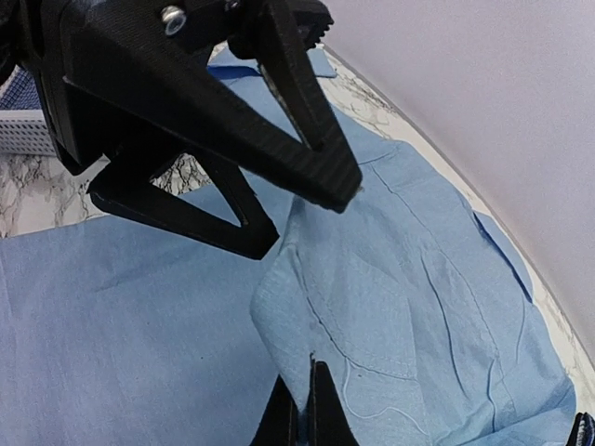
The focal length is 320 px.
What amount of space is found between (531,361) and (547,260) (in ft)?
0.571

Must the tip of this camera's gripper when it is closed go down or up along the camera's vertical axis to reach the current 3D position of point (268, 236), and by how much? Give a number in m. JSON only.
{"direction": "up", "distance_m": 0.045}

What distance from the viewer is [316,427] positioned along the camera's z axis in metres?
0.061

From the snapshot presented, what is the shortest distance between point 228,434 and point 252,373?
0.057 meters

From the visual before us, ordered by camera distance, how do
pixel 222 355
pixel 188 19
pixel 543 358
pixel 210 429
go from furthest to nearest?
pixel 543 358 → pixel 222 355 → pixel 210 429 → pixel 188 19

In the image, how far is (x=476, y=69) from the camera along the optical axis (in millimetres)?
379

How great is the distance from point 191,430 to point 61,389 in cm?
12.2

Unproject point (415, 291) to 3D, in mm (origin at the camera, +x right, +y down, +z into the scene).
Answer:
(132, 75, 315)

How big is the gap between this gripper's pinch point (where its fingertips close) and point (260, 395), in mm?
177

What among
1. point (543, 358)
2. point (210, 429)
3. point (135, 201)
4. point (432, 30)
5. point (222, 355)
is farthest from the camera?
point (432, 30)

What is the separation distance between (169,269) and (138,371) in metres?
0.100

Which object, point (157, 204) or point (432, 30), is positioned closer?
point (157, 204)

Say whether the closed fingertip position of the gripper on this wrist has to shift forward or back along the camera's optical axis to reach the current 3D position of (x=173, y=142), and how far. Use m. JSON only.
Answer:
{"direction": "forward", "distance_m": 0.038}

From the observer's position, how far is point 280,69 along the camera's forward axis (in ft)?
0.279

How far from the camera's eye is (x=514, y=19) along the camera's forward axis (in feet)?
0.960

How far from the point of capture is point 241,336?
0.875ft

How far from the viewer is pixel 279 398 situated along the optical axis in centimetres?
7.2

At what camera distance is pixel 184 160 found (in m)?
0.364

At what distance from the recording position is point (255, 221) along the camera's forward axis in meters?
0.137

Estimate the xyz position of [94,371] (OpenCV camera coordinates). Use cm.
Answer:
(-16.9, 13.0, 22.0)

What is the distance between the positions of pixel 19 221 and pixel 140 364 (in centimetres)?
22.2

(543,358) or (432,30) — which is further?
(432,30)

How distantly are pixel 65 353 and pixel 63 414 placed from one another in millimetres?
57

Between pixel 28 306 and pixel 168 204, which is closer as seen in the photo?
pixel 168 204

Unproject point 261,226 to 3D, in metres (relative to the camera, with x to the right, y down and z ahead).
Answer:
(-0.012, 0.003, 0.137)

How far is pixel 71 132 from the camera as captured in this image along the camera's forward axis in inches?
3.17

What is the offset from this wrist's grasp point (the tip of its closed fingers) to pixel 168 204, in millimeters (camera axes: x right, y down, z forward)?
(-50, -58, 28)
